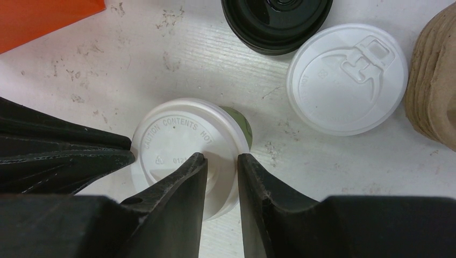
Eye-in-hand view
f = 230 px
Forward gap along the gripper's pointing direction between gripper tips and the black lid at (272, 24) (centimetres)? 9.0
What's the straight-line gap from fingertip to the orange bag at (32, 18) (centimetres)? 29.0
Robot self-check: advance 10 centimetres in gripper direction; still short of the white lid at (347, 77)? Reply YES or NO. NO.
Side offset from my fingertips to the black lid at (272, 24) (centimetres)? right by 3.8
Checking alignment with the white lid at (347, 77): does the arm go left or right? right
